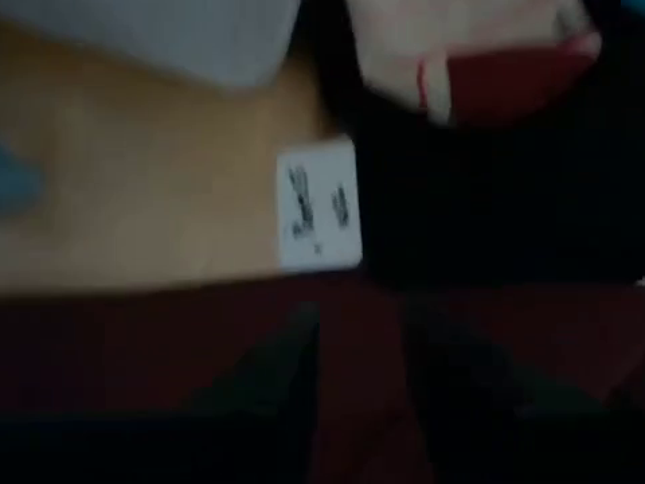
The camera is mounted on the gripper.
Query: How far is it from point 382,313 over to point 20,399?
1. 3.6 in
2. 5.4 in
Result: 2.
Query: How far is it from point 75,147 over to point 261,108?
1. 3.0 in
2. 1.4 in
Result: 1.
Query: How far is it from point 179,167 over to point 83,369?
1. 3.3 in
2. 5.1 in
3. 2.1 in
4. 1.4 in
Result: 1.
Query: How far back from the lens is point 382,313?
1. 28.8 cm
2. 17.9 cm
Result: 2.
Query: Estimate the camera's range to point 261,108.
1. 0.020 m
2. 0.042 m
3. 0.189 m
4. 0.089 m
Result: 3.
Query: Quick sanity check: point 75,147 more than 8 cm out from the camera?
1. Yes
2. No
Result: 1.
